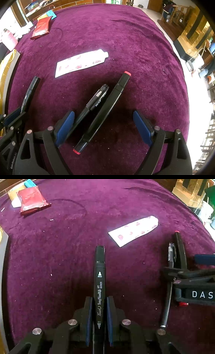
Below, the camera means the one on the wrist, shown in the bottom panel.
Input: ok so the red packet at (32, 200) and the black art marker at (100, 275), which one is further away from the camera in this shot
Answer in JSON.
Output: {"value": "red packet"}
Input: Compute the depth of the purple table at (116, 200) in camera coordinates. (in mm) Answer in JSON.
Output: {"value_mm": 262}
Input: From where this photo was taken, how far away is the pen at (169, 295)? (in mm) Answer in JSON.
Output: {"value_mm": 140}
